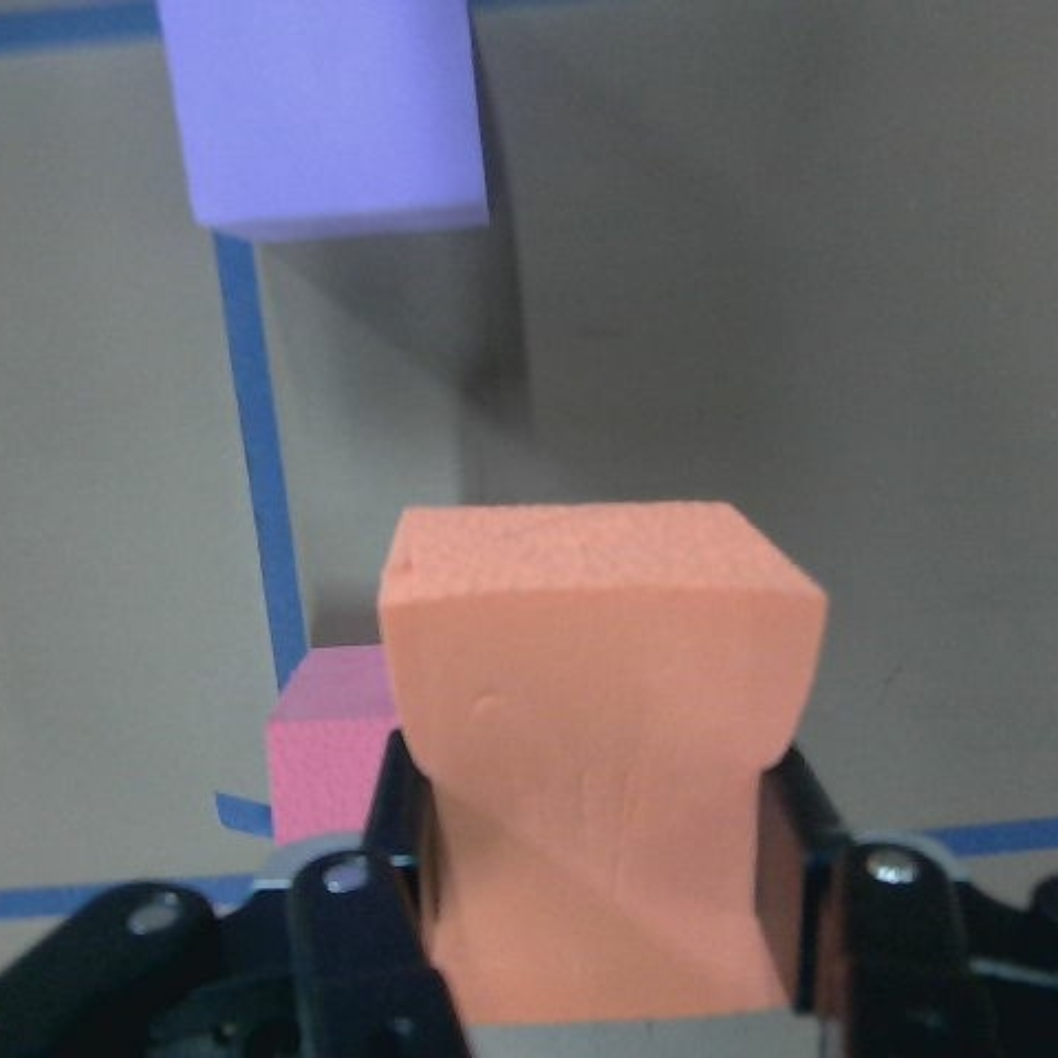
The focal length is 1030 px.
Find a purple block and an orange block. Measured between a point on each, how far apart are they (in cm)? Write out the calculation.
Purple block: pixel (327, 111), depth ≈ 20.2 cm
Orange block: pixel (600, 662), depth ≈ 13.4 cm
Offset in the image plane ≈ 11.0 cm
Depth offset = 20.2 - 13.4 = 6.8 cm
Total distance = √(offset in the image plane² + depth offset²) = √(11.0² + 6.8²) = 12.9 cm
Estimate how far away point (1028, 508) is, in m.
0.285
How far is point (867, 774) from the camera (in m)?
0.301
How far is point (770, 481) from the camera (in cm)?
28.3
